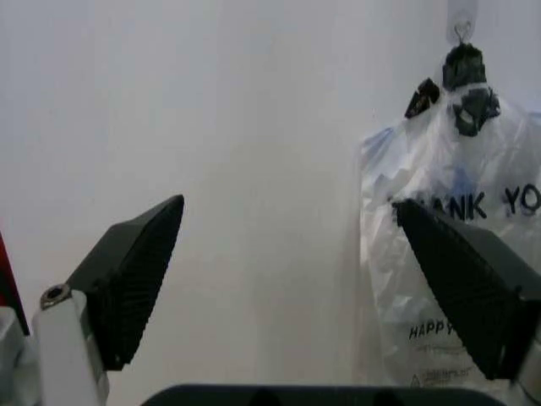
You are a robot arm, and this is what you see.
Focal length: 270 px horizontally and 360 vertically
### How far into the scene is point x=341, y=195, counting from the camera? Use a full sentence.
Relative to the camera, point x=341, y=195 sits at a depth of 0.459 m.

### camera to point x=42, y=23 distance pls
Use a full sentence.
The range from the camera to point x=42, y=23 is 0.409 m.

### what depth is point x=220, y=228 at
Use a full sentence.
The camera sees point x=220, y=228 at a depth of 0.473 m.

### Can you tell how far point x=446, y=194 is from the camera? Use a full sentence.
Point x=446, y=194 sits 0.405 m from the camera.

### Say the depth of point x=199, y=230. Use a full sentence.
The depth at point x=199, y=230 is 0.474 m.

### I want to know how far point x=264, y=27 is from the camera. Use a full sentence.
The camera sees point x=264, y=27 at a depth of 0.408 m.

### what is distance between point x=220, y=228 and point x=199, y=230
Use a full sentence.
Point x=220, y=228 and point x=199, y=230 sit about 0.037 m from each other.

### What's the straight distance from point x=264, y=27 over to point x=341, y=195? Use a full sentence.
The segment joining point x=264, y=27 and point x=341, y=195 has a length of 0.233 m.

